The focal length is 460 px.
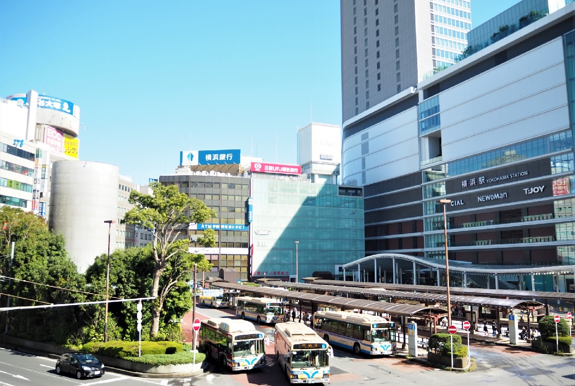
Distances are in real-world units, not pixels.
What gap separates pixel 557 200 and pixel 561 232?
4.77 meters

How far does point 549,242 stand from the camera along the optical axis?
70.4 metres

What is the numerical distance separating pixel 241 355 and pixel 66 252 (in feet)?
91.0

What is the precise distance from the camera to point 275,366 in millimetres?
30656

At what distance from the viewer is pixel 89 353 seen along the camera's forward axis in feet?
107

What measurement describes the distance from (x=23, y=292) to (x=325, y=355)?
31763 mm

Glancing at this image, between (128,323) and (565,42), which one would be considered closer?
(128,323)

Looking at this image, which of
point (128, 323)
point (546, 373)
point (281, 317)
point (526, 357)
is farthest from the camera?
point (281, 317)

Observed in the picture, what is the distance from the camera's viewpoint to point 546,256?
235 feet

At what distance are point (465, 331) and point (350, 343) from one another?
13642mm

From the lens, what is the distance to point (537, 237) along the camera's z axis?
2874 inches

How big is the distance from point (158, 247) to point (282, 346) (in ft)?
49.2

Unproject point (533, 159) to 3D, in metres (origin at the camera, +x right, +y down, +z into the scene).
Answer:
(39.59, -5.36, 73.38)

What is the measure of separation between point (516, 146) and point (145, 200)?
6451 centimetres

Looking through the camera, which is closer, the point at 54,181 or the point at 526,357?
the point at 526,357

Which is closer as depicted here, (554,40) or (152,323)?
(152,323)

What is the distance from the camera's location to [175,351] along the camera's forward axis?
30281 mm

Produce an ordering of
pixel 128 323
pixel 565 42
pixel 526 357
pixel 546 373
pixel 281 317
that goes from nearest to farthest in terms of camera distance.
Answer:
pixel 546 373, pixel 526 357, pixel 128 323, pixel 281 317, pixel 565 42

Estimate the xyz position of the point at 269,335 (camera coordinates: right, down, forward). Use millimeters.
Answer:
(-1662, 13232, 42188)

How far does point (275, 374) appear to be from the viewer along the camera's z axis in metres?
28.1

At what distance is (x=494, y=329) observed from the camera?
40.8 metres

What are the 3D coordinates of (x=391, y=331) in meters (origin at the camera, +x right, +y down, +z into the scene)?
(7.43, 9.90, 32.53)

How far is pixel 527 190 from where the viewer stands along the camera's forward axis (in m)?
74.6
